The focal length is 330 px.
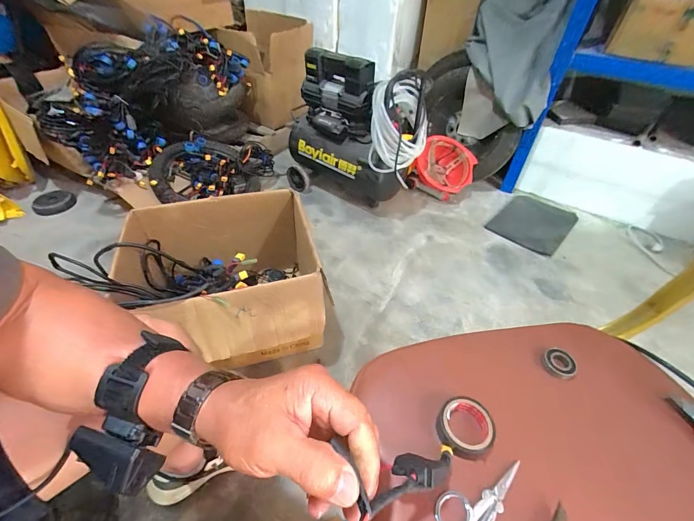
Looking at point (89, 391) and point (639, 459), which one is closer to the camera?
point (89, 391)

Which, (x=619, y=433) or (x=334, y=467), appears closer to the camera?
(x=334, y=467)

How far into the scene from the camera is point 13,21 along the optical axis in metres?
1.264

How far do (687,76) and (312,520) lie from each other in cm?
155.8

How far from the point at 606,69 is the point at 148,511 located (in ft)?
5.484

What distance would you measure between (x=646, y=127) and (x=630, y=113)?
0.272 feet

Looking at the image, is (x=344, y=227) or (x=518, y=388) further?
(x=344, y=227)

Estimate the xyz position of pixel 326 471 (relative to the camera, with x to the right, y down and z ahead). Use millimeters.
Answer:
(-12, 124, 195)

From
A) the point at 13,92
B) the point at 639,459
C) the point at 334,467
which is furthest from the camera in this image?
the point at 13,92

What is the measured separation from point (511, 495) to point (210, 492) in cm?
59.3

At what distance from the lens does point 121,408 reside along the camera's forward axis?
9.59 inches

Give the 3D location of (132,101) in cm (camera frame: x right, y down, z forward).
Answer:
(-73.0, -54.4, 113.0)

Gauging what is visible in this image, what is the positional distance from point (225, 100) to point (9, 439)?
1.291 meters

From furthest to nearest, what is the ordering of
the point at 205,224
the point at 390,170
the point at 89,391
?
the point at 390,170
the point at 205,224
the point at 89,391

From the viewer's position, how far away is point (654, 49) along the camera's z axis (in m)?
0.969

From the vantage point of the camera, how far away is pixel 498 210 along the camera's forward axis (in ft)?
4.232

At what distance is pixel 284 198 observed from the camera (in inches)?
33.27

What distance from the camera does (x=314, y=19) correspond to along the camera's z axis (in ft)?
4.574

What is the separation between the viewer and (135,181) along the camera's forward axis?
1143 millimetres

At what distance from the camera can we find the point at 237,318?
2.126ft

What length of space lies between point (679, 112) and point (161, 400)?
63.63 inches

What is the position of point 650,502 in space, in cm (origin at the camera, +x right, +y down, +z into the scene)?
(26.6, 21.2, 29.0)

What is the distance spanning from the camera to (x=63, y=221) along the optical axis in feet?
3.755
